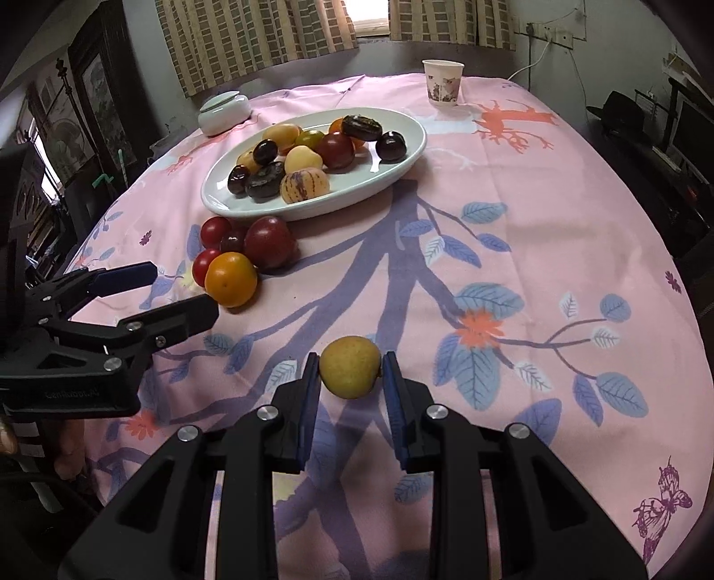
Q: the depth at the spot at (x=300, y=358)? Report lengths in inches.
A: 6.2
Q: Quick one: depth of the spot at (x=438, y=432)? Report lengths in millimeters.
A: 69
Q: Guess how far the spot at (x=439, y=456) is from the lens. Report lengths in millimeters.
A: 63
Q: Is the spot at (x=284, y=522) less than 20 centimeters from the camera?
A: yes
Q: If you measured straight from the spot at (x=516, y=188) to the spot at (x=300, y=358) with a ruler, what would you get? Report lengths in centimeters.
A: 23.1
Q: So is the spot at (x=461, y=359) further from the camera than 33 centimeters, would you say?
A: no
